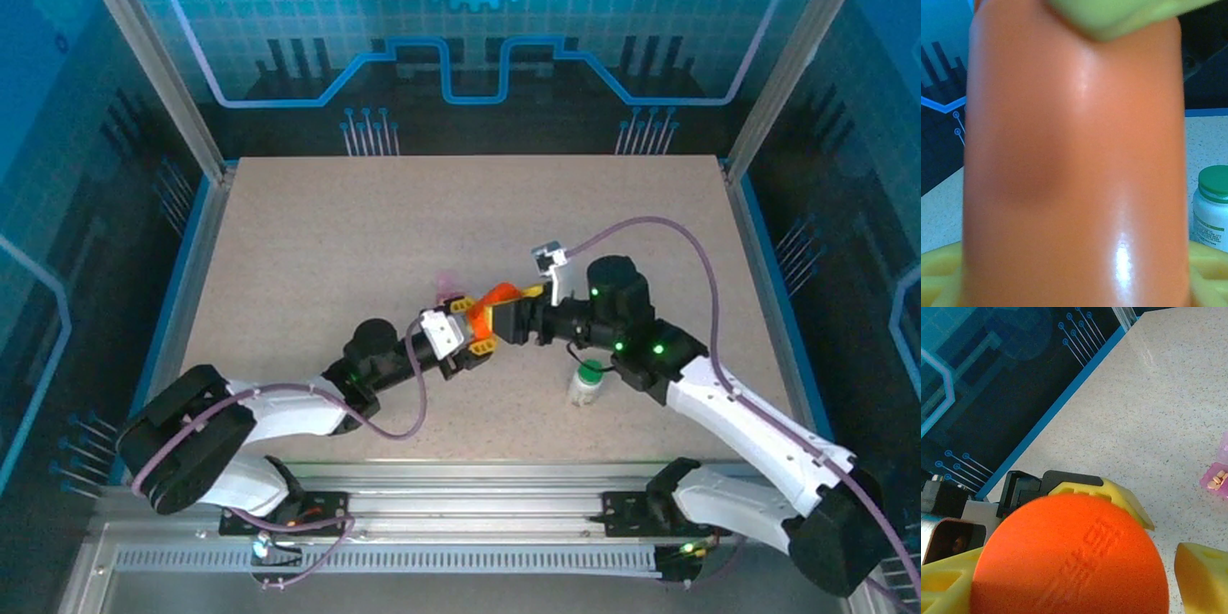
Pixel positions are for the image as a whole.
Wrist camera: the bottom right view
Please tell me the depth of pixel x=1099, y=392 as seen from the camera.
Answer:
It's about 63.4 cm away.
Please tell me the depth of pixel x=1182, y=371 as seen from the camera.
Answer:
It's about 49.1 cm away.
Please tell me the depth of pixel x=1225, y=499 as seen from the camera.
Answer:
It's about 30.7 cm away.
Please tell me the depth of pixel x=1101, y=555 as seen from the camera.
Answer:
It's about 6.3 cm away.
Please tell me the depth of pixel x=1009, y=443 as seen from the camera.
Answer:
It's about 75.1 cm away.
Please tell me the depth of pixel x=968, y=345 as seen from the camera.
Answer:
It's about 61.4 cm away.
